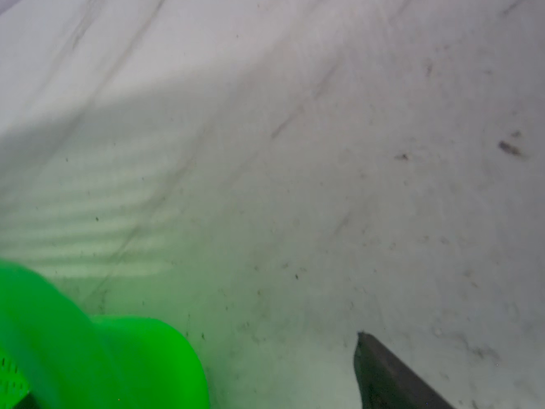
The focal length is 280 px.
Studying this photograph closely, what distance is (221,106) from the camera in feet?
0.494

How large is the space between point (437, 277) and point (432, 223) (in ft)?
0.066

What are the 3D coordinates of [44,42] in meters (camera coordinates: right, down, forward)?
(-0.178, -0.119, 0.186)

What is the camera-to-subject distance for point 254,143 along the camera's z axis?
0.145 metres

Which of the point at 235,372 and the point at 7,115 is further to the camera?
the point at 7,115

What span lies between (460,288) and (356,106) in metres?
0.082

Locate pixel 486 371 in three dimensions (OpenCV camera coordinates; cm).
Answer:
(7.7, 5.7, 12.0)

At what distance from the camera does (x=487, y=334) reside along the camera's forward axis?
12.1cm

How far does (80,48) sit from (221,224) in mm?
163

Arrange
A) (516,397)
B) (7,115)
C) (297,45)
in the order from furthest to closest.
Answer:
(7,115)
(297,45)
(516,397)

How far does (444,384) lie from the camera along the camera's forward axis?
0.398 feet

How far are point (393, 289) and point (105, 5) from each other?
0.240 metres

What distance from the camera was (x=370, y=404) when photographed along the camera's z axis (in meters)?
0.093

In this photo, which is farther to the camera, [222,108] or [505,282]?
[222,108]

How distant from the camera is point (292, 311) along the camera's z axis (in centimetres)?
13.4

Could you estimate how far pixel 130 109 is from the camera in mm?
162

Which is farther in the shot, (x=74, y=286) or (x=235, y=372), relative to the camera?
(x=74, y=286)

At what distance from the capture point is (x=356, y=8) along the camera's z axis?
0.142 meters

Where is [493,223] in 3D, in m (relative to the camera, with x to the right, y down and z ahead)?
(0.083, 0.006, 0.124)

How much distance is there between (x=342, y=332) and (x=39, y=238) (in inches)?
7.69

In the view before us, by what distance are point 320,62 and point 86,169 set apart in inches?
6.06

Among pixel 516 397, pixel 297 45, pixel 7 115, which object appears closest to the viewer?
pixel 516 397

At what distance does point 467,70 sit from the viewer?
13.0 cm
